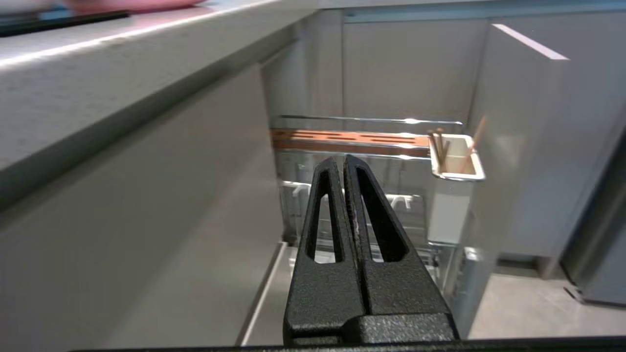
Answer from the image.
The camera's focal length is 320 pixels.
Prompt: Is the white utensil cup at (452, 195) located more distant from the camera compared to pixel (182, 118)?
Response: yes

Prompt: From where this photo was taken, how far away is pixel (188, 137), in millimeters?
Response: 300 millimeters

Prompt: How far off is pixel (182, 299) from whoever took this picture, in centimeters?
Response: 32.2 centimeters

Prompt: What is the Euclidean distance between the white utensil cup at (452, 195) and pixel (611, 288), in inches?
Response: 29.0 inches

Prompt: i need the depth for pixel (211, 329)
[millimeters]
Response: 387 millimeters

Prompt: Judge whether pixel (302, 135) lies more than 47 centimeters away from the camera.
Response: yes

